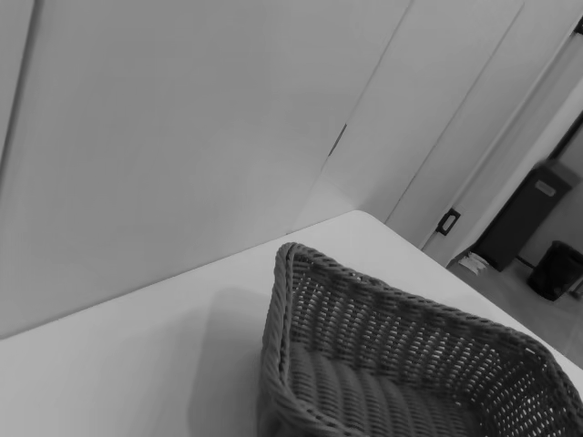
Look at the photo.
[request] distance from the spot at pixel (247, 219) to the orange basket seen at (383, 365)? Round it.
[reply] 21 centimetres
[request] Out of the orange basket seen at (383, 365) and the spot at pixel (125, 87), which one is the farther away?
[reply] The orange basket seen at (383, 365)
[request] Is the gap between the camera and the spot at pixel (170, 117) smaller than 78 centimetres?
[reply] Yes
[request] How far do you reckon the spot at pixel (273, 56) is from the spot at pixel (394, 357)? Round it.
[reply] 32 centimetres
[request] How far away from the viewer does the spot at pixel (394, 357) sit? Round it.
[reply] 57 centimetres
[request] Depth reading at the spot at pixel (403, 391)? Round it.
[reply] 56 centimetres
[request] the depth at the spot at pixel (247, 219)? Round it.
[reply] 62 centimetres
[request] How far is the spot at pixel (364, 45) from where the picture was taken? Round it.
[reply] 55 centimetres
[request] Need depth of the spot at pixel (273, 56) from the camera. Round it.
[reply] 45 centimetres
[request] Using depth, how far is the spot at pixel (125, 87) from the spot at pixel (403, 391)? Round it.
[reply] 40 centimetres
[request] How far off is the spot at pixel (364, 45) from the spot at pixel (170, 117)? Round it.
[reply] 24 centimetres
